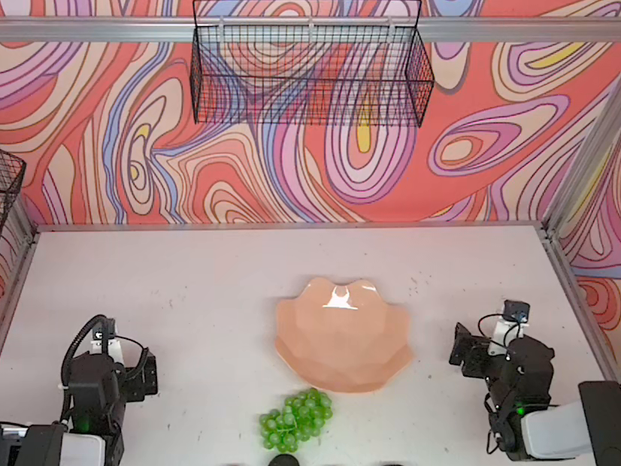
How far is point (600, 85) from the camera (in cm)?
103.5
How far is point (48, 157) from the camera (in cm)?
113.6
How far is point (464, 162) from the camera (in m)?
1.167
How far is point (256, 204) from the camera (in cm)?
124.2
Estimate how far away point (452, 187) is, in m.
1.207
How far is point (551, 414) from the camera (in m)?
0.673
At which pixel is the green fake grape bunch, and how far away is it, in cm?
(303, 415), 89.1 cm
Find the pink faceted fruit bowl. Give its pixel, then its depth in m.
(346, 337), 1.040 m
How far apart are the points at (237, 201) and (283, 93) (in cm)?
27.9
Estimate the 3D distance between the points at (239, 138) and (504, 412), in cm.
70.2
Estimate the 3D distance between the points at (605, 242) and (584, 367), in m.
0.268
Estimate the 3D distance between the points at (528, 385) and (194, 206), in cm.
78.1
